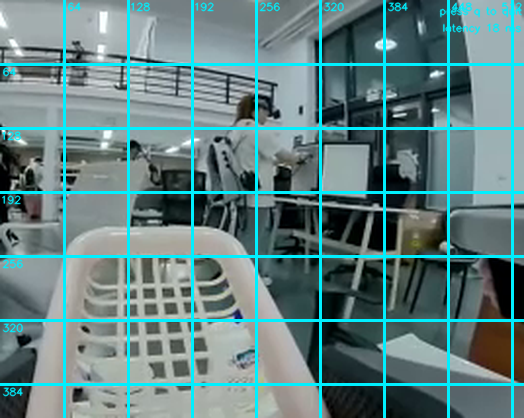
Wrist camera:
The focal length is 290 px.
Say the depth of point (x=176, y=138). 589 cm
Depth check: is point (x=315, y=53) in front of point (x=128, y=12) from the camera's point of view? Nope
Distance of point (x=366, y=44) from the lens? 537 cm
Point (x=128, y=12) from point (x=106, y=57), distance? 106 cm
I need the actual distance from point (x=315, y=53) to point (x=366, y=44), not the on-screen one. 136 cm
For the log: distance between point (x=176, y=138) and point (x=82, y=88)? 214 cm
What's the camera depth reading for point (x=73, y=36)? 465 cm
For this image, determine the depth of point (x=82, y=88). 467 cm
